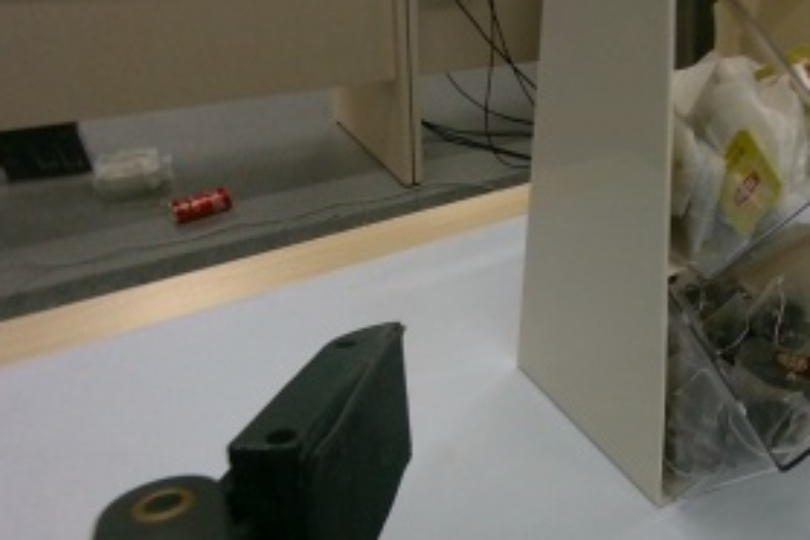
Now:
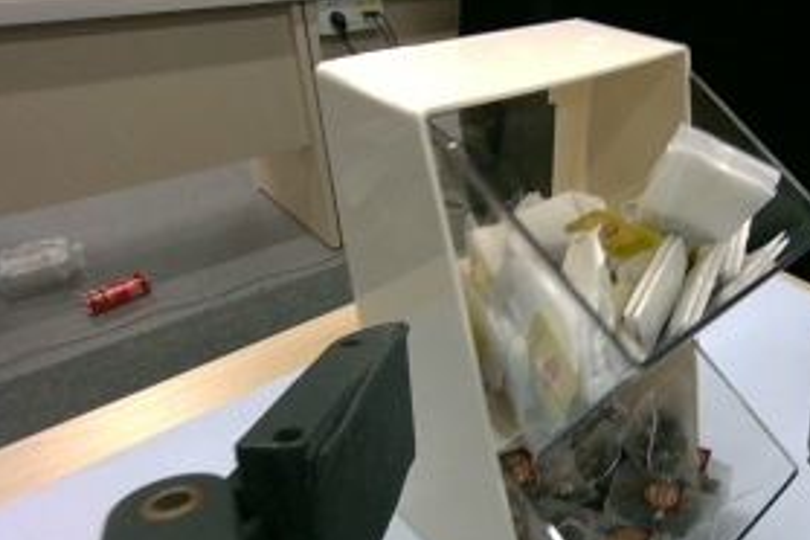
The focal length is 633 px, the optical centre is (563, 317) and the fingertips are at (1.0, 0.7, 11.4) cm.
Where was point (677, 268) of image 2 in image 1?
out of view
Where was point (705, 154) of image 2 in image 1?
out of view
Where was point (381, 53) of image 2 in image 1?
out of view
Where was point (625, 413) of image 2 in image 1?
[754, 294]
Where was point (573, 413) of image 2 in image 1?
[760, 230]
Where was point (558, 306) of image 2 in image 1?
[768, 122]
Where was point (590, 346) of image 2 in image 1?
[794, 162]
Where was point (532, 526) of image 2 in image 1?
[681, 363]
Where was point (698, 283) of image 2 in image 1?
out of view
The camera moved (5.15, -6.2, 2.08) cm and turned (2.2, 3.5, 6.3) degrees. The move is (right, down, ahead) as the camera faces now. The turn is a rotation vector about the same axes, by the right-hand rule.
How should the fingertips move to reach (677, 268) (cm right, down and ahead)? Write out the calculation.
Same point in image 1: out of view, so can't triangulate
Depth by eye ≈ 24.0 cm
Right of the camera = (x − centre x) × depth ÷ focal length = (677 − 563) × 24.0 ÷ 633 = 4.3 cm
Down from the camera = (y − centre y) × depth ÷ focal length = (268 − 317) × 24.0 ÷ 633 = -1.9 cm
Offset = (right, down, depth) − fingertips = (4.3, -1.9, 24.0) − (1.0, 0.7, 11.4) = (3.3, -2.6, 12.6) cm
Between the fingers? no
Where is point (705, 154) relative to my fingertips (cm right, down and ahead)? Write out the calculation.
Same point in image 1: out of view, so can't triangulate
Depth by eye ≈ 21.1 cm
Right of the camera = (x − centre x) × depth ÷ focal length = (705 − 563) × 21.1 ÷ 633 = 4.7 cm
Down from the camera = (y − centre y) × depth ÷ focal length = (154 − 317) × 21.1 ÷ 633 = -5.4 cm
Offset = (right, down, depth) − fingertips = (4.7, -5.4, 21.1) − (1.0, 0.7, 11.4) = (3.7, -6.1, 9.7) cm
Between the fingers? no
